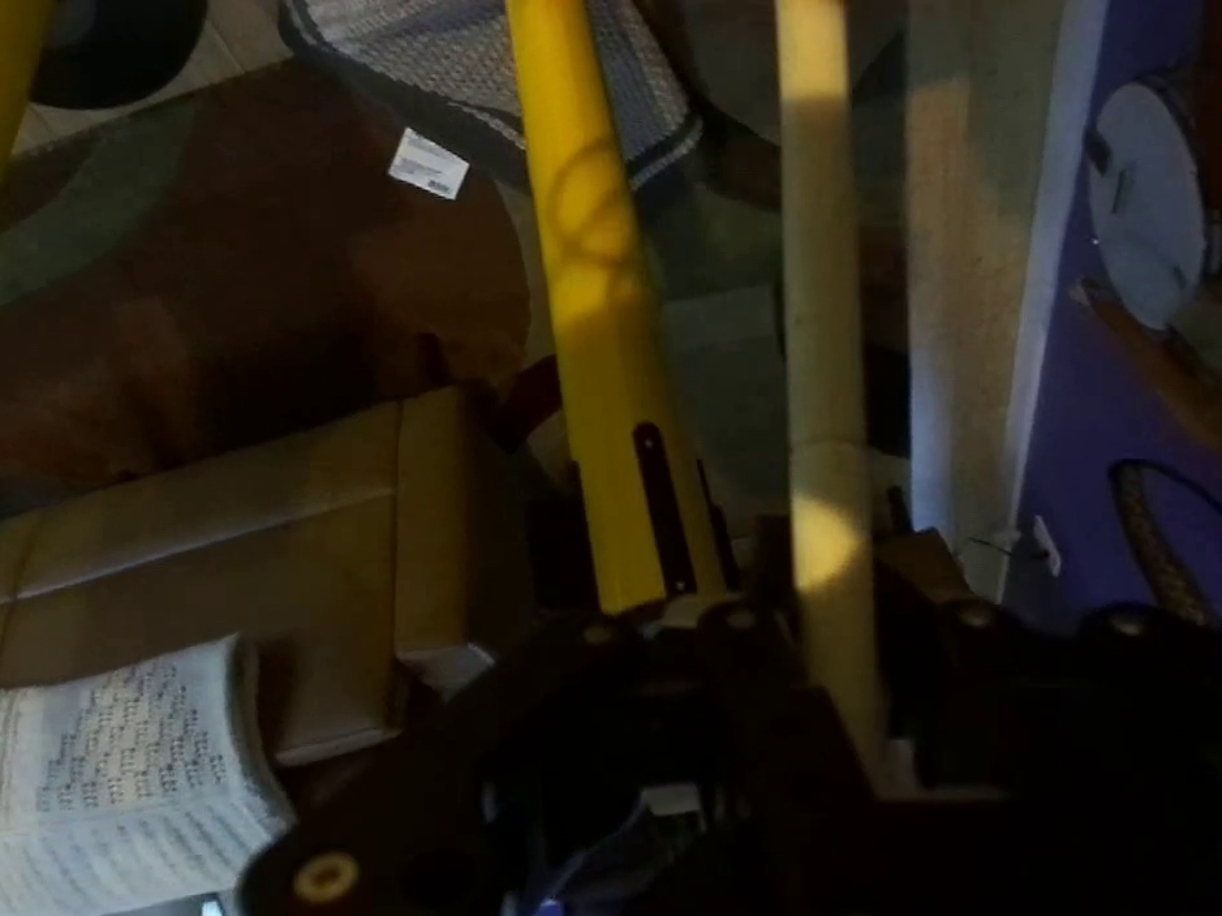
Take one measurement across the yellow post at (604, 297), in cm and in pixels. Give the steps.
Real span ≈ 5.8 cm
Edges: (550, 308), (651, 289)
Span in the image = √((651 - 550)² + (308 - 289)²) = 103 px
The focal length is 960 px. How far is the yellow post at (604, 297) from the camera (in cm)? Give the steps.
Distance from the camera = focal length × real span / span in the image = 960 × 5.8 / 103 = 54.1 cm
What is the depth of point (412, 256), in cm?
152.8
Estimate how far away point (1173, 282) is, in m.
1.095
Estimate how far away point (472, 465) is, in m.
1.575
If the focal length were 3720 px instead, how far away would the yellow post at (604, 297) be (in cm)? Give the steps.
Distance from the camera = focal length × real span / span in the image = 3720 × 5.8 / 103 = 209.5 cm
